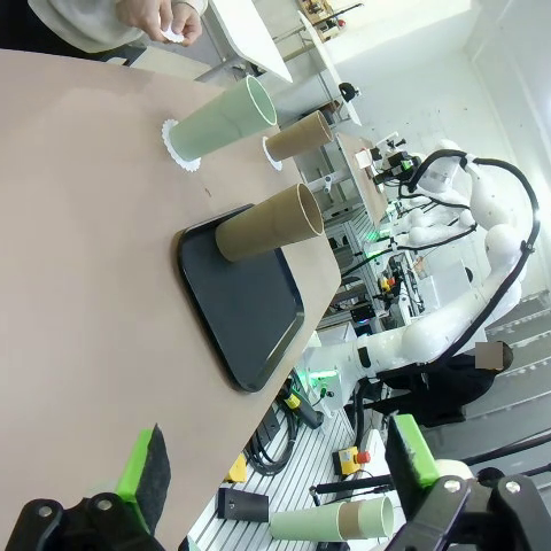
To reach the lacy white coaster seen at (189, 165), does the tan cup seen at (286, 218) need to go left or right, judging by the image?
left
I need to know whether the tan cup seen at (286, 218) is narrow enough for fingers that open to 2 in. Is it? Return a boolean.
false
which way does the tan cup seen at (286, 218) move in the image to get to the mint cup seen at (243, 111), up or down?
up
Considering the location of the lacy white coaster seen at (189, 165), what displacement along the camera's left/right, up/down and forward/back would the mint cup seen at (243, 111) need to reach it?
left 3.6 in, down 2.3 in and forward 3.3 in
